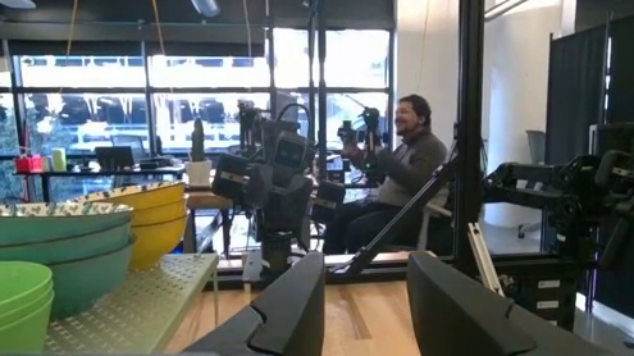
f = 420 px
The person seen at <402, 170> appears at a camera distance of 2.18 m.
The surface at <391, 4> sits 4.08 m from the camera.
In camera coordinates, the surface at <7, 10> has a depth of 4.07 m.
Between the surface at <600, 89> and the surface at <86, 67>, the one that comes first in depth is the surface at <600, 89>.
The scene depth at the surface at <159, 10> is 4.06 m.
The camera sees the surface at <267, 307> at a depth of 0.07 m.
In camera coordinates, the surface at <252, 214> has a depth of 0.75 m.
